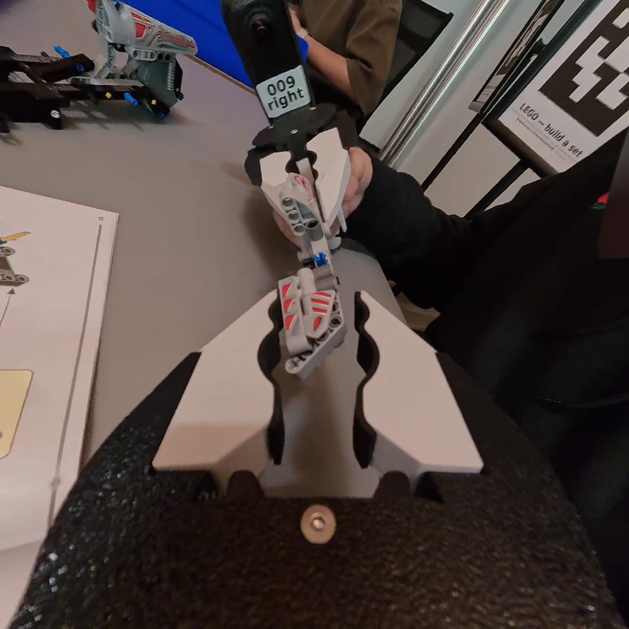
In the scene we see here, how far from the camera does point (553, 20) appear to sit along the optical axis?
2308mm

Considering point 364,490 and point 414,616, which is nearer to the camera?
point 414,616

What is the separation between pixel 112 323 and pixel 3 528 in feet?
0.314

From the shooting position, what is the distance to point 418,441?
0.066 m

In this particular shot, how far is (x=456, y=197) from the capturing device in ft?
9.404

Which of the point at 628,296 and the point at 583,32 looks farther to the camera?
the point at 583,32

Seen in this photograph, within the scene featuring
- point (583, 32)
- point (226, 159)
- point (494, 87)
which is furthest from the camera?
point (494, 87)

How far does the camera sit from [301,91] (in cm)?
25.4

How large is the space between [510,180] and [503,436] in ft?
2.535

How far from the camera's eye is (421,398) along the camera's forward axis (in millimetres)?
77

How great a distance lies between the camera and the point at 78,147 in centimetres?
23.6

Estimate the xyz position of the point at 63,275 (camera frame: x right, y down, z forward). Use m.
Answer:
(-0.141, -0.021, 0.168)

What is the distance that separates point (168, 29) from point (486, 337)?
386 millimetres

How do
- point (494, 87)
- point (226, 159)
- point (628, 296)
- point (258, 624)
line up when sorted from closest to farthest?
point (258, 624)
point (628, 296)
point (226, 159)
point (494, 87)

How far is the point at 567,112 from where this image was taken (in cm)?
55.2

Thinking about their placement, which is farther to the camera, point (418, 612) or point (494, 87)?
point (494, 87)

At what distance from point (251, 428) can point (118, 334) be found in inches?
5.24

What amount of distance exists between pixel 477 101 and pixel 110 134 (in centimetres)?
99.2

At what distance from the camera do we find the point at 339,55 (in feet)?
2.802

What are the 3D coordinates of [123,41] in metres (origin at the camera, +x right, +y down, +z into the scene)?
(-0.149, -0.212, 0.239)

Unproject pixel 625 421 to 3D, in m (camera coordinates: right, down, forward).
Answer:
(0.194, 0.067, 0.174)

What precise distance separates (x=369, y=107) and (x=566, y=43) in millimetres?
484

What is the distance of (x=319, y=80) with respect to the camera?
2.832 ft
